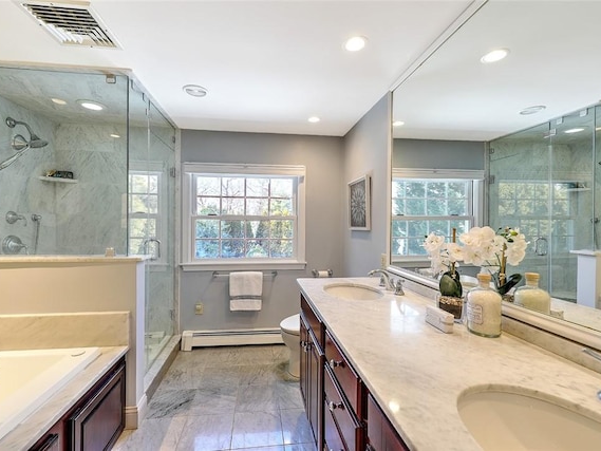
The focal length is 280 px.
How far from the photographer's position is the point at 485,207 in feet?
4.43

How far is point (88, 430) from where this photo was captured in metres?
1.29

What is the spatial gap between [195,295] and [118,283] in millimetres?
1254

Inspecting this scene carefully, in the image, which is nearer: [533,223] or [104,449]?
[533,223]

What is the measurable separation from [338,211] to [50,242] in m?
2.57

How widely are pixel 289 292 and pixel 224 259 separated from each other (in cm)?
80

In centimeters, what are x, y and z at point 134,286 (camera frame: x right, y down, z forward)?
(-106, 39, 172)

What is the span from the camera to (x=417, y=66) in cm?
172

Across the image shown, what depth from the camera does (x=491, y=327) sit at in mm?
1062

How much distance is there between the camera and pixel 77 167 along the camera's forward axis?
7.40 feet

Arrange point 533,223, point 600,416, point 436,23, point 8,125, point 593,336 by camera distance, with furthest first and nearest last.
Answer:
1. point 8,125
2. point 436,23
3. point 533,223
4. point 593,336
5. point 600,416

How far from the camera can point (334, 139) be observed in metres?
3.12

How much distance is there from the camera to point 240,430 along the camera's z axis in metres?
1.74

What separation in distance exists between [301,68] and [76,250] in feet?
6.31

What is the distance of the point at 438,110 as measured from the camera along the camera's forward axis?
1715 mm

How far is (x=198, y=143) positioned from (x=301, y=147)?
1105 millimetres

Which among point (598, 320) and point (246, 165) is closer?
point (598, 320)

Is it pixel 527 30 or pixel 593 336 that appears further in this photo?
pixel 527 30

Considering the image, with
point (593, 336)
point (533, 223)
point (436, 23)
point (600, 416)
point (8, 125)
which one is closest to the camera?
point (600, 416)

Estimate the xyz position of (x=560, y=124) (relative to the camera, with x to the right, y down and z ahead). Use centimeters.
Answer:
(93, -36, 104)

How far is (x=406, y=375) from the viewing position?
31.1 inches

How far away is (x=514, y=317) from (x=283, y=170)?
236 centimetres

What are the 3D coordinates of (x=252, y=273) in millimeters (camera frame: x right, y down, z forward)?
(-508, 499, 2910)
